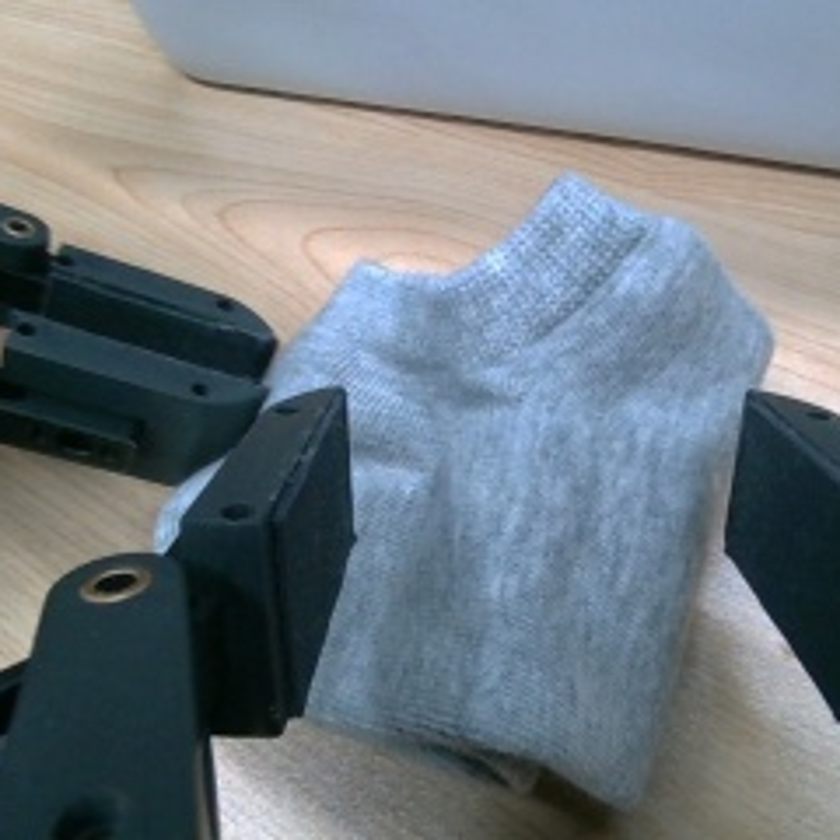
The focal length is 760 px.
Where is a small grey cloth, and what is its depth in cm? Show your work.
Location: (547, 369)
Edges: (407, 743), (580, 181)
Apparent span = √((580 - 407)² + (743 - 181)²) = 588 px
True span ≈ 6.9 cm
Depth = focal length · true span / apparent span = 760 · 6.9 / 588 = 8.9 cm
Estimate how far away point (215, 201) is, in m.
0.202
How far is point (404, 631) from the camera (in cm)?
8.8
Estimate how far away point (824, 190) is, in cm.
16.6
